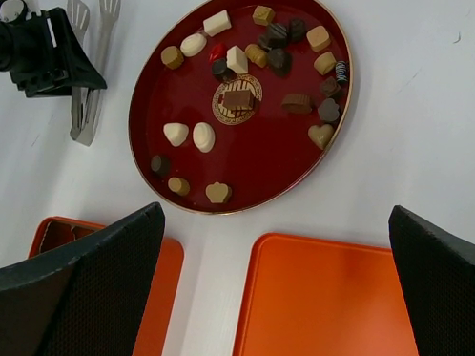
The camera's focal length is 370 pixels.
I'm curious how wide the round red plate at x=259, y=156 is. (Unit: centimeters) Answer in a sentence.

The round red plate at x=259, y=156 measures 29.4 centimeters across.

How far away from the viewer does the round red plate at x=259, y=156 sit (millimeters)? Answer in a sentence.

The camera sees the round red plate at x=259, y=156 at a depth of 434 millimeters.

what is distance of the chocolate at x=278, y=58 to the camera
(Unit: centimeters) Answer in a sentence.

Looking through the camera, the chocolate at x=278, y=58 is about 44.4 centimeters away.

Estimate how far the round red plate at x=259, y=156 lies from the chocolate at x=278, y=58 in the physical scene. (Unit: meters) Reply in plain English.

Straight-line distance, the chocolate at x=278, y=58 to the round red plate at x=259, y=156: 0.118 meters.

